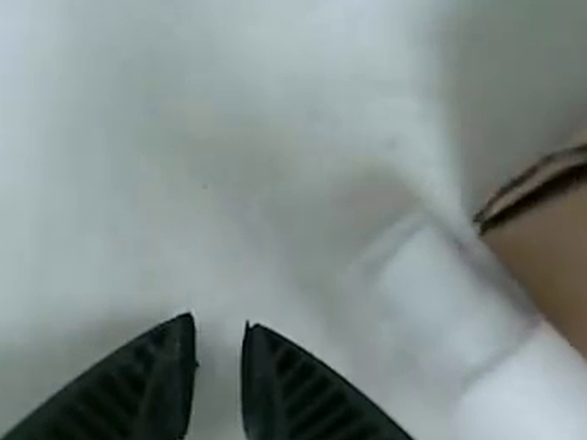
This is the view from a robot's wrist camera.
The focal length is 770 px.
the depth at the spot at pixel x=536, y=24? Round it.
7 in
distance from camera to the spot at pixel x=111, y=98? Round it.
6 in
From the camera's point of view, which is nearer: the spot at pixel x=173, y=406 or the spot at pixel x=425, y=36?
The spot at pixel x=173, y=406
What depth does the camera see the spot at pixel x=376, y=387 at? Round it.
6 in
How much distance lies between the spot at pixel x=111, y=98 and the spot at pixel x=451, y=307, point to point? Round it.
3 in
Checking: how far is the spot at pixel x=536, y=301 from my camera right now? Round it.
7 in
